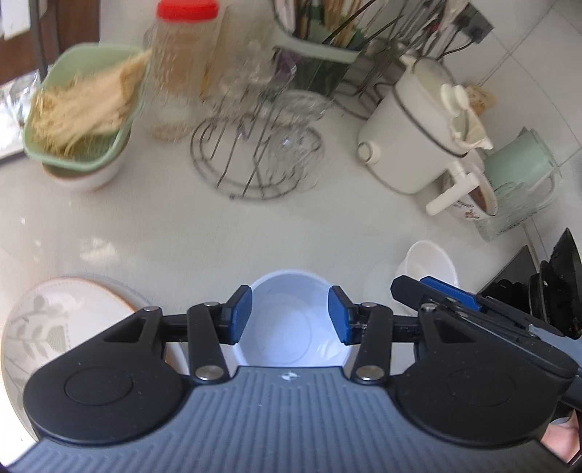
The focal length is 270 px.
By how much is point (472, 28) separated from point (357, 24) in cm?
37.6

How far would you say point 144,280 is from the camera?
255mm

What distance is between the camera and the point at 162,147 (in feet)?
1.08

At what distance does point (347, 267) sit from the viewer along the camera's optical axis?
0.35 meters

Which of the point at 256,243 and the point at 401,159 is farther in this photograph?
the point at 401,159

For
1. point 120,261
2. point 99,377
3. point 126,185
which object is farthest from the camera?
point 126,185

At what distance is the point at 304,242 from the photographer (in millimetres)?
345

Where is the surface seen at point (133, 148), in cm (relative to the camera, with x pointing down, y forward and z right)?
(-10.9, 31.4, -21.3)

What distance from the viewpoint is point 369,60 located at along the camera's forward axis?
0.46m

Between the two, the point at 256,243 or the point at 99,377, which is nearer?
the point at 99,377

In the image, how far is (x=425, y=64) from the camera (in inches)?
13.48

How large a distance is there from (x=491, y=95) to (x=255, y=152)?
89.9cm

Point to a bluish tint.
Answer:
(291, 324)

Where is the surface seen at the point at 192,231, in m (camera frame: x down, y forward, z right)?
(0.003, 0.299, -0.113)

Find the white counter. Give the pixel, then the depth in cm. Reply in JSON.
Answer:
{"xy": [182, 233], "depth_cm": 29.3}

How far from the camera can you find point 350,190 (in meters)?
0.42

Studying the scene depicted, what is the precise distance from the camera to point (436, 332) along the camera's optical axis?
0.249ft

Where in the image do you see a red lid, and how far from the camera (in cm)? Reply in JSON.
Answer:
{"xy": [187, 10], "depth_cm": 25.0}

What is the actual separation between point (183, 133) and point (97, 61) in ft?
0.53

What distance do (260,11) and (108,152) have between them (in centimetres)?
31.3
